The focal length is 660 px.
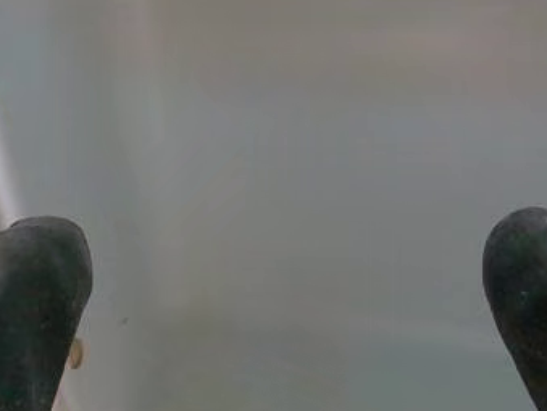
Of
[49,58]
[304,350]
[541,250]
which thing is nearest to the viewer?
[541,250]

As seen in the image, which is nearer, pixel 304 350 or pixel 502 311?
pixel 502 311

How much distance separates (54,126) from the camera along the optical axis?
22.1 cm

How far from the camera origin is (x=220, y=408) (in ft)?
0.975

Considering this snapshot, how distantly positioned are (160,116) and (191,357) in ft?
0.408

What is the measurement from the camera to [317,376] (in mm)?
306

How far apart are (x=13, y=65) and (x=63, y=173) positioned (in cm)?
4.8

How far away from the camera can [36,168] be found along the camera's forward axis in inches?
8.56

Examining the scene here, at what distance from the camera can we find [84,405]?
0.282 metres

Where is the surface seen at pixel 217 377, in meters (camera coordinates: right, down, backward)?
(-0.027, 0.081, -0.308)

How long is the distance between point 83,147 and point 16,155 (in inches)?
1.36

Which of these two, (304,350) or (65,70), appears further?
(304,350)

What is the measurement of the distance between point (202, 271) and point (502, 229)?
0.218 m

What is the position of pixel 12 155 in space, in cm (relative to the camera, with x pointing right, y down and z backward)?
(-8.3, -1.6, -20.5)

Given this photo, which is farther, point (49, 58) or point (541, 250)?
point (49, 58)

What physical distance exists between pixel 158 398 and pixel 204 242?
0.077 meters

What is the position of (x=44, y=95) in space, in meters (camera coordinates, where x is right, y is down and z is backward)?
(-0.075, -0.036, -0.212)

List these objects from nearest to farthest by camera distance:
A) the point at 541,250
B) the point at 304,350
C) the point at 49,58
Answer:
the point at 541,250
the point at 49,58
the point at 304,350

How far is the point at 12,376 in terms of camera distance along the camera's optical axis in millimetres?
71

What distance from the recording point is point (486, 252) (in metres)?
0.105

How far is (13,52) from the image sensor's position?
0.193 meters

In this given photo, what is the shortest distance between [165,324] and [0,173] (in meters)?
0.142

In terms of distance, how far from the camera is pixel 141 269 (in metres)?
0.299
